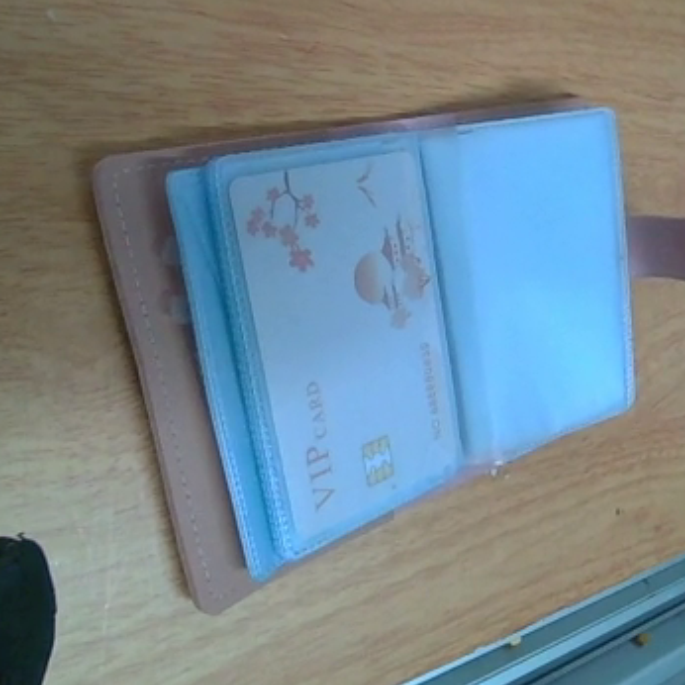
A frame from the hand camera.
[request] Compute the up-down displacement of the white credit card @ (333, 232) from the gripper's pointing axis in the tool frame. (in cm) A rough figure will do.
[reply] 1 centimetre up
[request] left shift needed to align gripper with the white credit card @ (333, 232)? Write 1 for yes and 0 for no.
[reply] 1
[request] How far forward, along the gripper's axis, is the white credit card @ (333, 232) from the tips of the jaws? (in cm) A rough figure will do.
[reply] 10 centimetres
